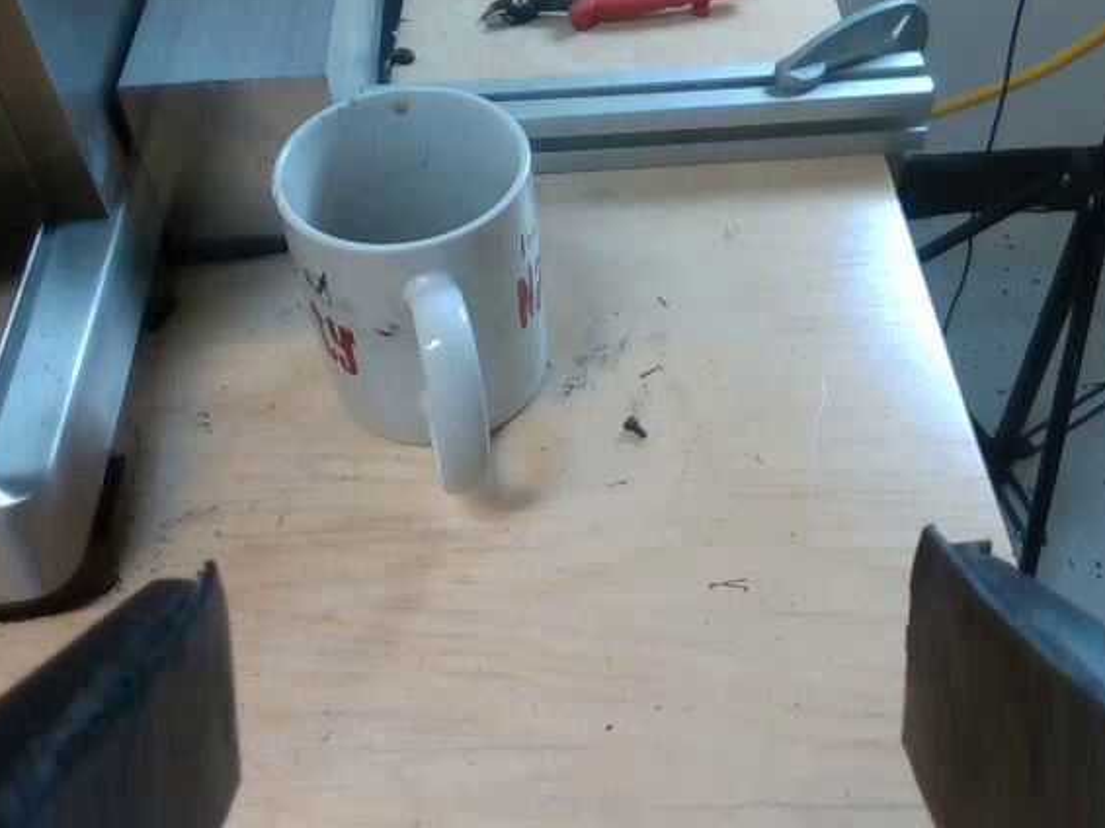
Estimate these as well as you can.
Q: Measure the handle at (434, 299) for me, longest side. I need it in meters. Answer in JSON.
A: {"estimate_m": 0.067}
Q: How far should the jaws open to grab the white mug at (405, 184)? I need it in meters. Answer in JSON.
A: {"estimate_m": 0.077}
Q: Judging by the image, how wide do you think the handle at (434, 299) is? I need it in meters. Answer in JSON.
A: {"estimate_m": 0.016}
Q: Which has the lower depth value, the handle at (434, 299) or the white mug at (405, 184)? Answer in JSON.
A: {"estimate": "handle"}
